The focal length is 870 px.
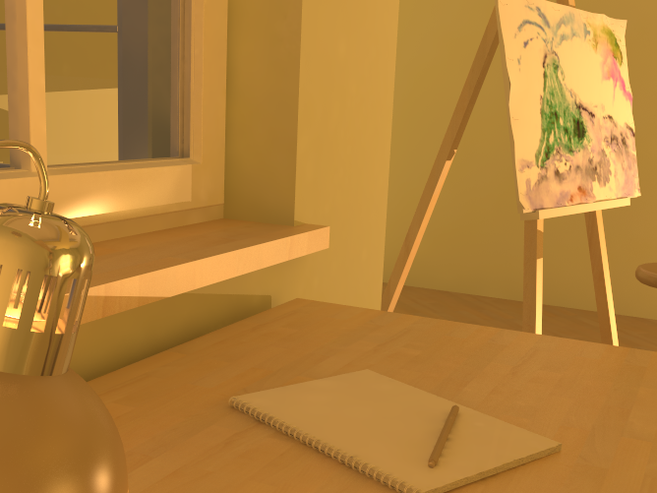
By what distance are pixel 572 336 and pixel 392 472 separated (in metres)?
3.61

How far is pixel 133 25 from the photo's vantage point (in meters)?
1.35

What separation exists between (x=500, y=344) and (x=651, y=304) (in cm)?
366

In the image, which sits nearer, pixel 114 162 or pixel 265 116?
pixel 114 162

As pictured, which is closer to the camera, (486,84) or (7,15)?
(7,15)

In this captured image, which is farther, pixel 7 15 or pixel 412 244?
pixel 412 244

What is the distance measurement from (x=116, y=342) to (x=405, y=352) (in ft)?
1.30

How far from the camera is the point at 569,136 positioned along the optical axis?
3.14 m

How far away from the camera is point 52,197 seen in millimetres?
1188

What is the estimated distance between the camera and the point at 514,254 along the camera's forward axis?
4.91 m

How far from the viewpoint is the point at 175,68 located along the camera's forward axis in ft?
4.79

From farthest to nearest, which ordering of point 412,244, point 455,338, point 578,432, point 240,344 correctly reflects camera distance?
point 412,244
point 455,338
point 240,344
point 578,432

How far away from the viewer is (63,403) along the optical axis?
1.24 feet

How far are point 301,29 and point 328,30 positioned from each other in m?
0.11

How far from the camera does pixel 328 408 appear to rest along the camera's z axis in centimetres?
96

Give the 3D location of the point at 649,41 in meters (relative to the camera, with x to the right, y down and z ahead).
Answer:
(1.64, -1.04, 4.48)

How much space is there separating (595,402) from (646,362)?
0.74 feet

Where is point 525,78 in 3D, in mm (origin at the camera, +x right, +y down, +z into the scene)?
(655, -557, 2915)

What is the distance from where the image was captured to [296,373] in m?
1.11

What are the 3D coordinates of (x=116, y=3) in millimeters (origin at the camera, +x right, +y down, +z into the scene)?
(-311, -356, 1311)

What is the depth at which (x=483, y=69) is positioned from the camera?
3.41m

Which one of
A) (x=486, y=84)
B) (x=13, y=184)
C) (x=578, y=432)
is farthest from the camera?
(x=486, y=84)

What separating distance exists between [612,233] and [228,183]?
138 inches
